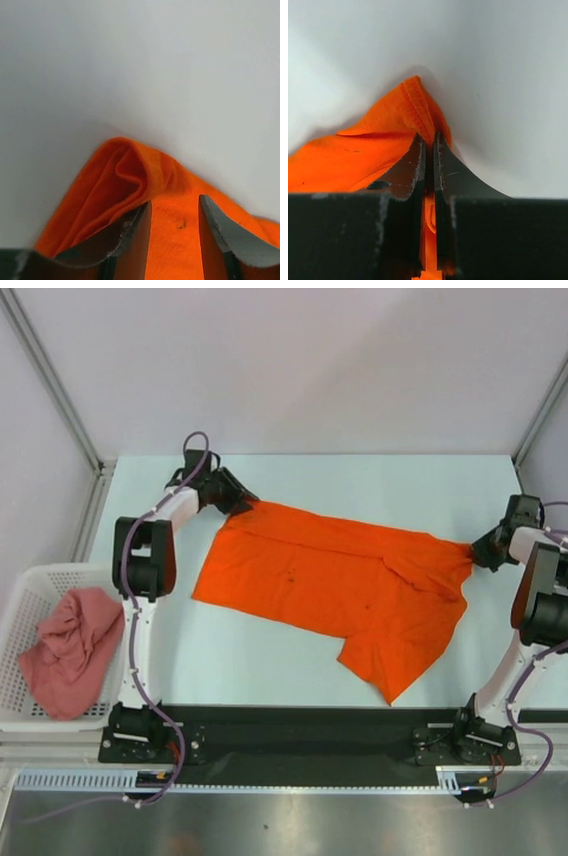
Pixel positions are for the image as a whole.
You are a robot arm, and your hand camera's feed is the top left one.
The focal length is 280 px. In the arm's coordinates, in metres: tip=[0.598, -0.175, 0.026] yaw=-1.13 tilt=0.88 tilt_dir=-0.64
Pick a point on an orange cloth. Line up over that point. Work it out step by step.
Orange cloth: pixel (173, 273)
Going straight down, the gripper lands at: (163, 191)
Error right in the picture ≈ 0.009 m
Error up in the picture ≈ -0.077 m
Picture right, in the arm's axes = (cos(yaw), sin(yaw)) = (cos(-1.13), sin(-1.13)) = (0.427, -0.904)
Picture up, in the arm's axes = (-sin(yaw), cos(yaw)) = (0.904, 0.427)
Move = error right × picture right + error up × picture up = 0.009 × (0.427, -0.904) + (-0.077) × (0.904, 0.427) = (-0.066, -0.041) m
Goal = tip + move = (0.598, -0.175) + (-0.066, -0.041) = (0.532, -0.216) m
Distance to move = √((-0.066)² + (-0.041)²) = 0.078 m
Lined up before moving (within 0.02 m)? 0.078 ≥ 0.02, so no
